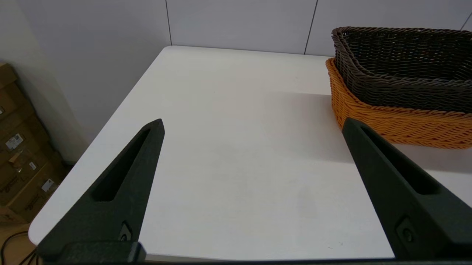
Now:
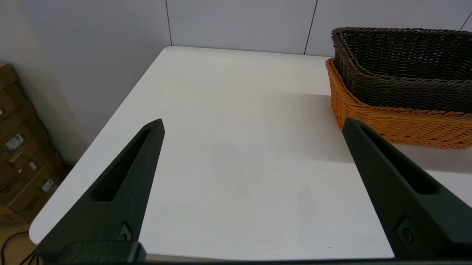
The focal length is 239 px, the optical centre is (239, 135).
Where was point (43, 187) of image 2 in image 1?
[43, 187]
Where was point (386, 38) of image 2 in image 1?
[386, 38]
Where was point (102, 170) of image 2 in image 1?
[102, 170]
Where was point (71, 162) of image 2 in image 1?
[71, 162]
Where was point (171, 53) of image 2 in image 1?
[171, 53]
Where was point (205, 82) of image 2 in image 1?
[205, 82]
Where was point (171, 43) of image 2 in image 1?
[171, 43]
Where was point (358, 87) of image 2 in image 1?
[359, 86]
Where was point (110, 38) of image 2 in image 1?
[110, 37]
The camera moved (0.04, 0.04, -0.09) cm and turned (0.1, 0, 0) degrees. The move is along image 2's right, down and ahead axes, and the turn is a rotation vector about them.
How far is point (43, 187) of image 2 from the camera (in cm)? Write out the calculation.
Match in image 1: (43, 187)
Lens distortion: small
Corrected for the turn = (43, 187) rotated by (-0.1, 0, 0) degrees = (43, 187)
Disparity in x = 43 - 43 = 0 px, too small to triangulate
Estimated depth ≈ 105.6 cm
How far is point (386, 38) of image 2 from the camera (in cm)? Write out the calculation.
Match in image 1: (386, 38)
Lens distortion: small
Corrected for the turn = (386, 38) rotated by (-0.1, 0, 0) degrees = (386, 38)
Disparity in x = 386 - 386 = 0 px, too small to triangulate
Estimated depth ≈ 47.2 cm
